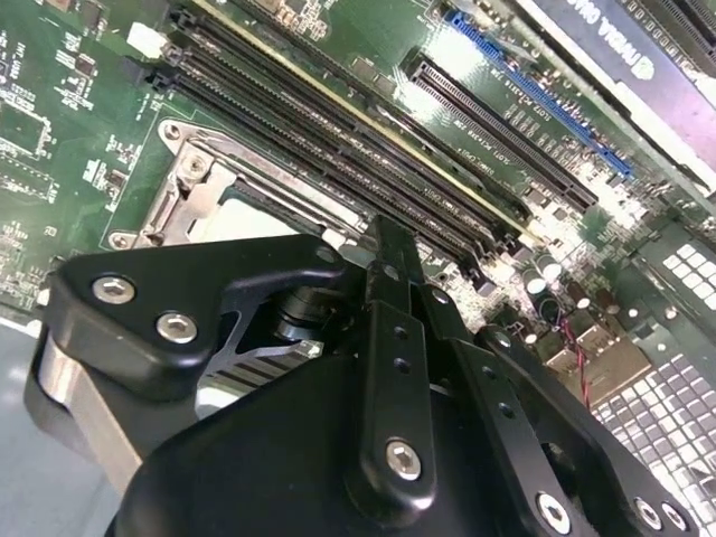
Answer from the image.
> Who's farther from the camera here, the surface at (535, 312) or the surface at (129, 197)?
The surface at (535, 312)
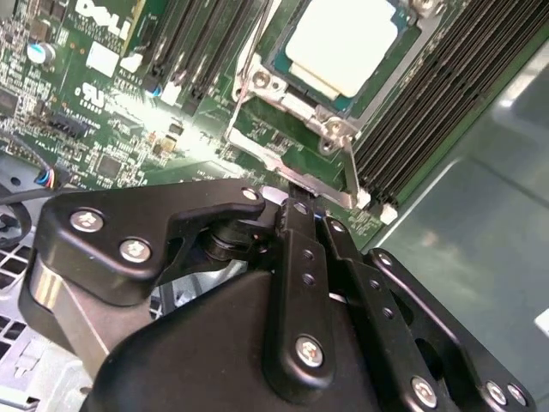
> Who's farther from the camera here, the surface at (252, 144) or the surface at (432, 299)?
The surface at (252, 144)
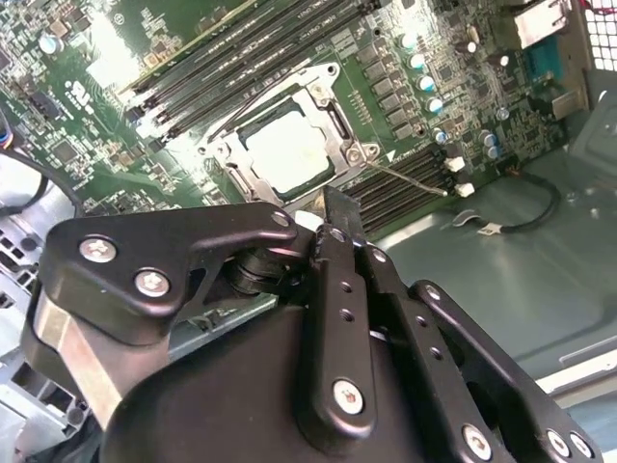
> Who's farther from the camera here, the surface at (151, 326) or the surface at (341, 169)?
The surface at (341, 169)
